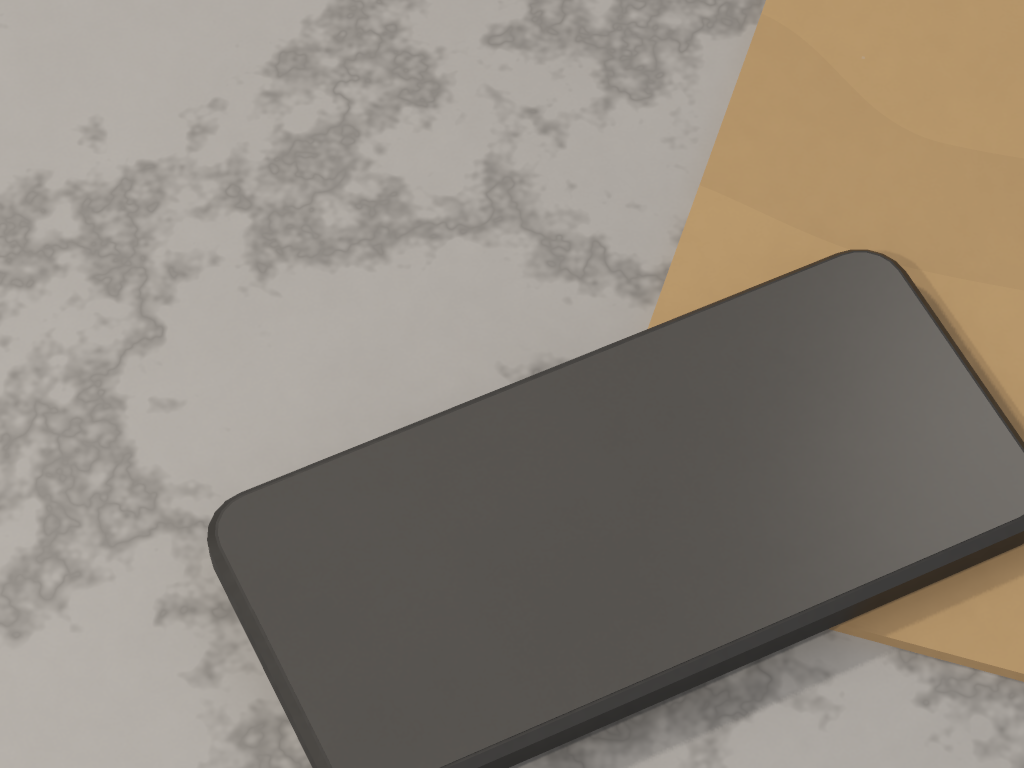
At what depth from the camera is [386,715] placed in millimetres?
518

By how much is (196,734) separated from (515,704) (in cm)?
5.6

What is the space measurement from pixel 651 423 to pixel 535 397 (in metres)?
0.02

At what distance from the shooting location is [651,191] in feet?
1.95

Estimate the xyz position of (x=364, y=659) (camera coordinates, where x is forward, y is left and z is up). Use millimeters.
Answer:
(524, 25, -47)

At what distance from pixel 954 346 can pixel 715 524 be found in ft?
0.20

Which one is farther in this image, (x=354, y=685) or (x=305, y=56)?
(x=305, y=56)

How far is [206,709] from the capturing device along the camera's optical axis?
53.1 cm

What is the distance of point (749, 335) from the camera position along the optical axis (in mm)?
562

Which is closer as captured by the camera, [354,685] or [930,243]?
[354,685]

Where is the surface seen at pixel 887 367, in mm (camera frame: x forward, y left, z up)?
(558, -69, 3)

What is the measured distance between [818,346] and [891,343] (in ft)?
0.04

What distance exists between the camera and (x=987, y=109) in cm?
60.2

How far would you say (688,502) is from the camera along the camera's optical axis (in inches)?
21.32

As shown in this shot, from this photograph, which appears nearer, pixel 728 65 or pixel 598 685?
pixel 598 685

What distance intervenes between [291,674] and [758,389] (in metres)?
0.10

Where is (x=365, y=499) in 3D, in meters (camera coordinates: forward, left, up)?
(0.542, 0.026, -0.021)

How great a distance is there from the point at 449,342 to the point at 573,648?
76 millimetres

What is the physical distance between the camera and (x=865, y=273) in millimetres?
570

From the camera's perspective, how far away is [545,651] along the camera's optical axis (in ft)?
1.72

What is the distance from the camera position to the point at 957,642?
53.5cm
